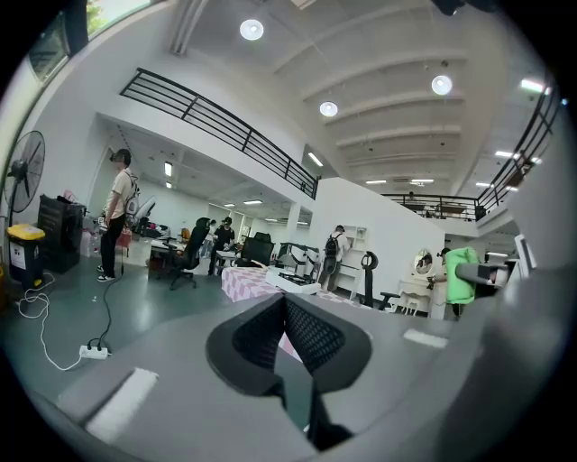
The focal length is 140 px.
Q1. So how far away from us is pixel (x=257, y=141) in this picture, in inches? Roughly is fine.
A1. About 123in

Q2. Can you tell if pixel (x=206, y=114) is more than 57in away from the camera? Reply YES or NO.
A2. YES

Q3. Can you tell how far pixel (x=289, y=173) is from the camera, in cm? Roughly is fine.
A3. About 427cm

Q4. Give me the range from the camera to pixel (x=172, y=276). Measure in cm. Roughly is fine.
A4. About 191cm

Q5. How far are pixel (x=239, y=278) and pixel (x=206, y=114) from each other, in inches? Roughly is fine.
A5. About 135in

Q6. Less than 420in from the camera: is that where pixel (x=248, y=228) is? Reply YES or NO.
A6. YES

